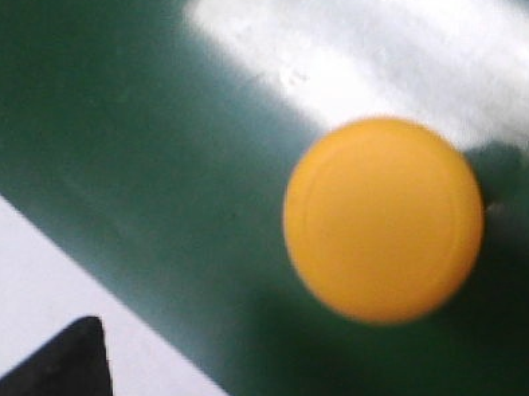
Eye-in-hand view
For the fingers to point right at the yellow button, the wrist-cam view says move up.
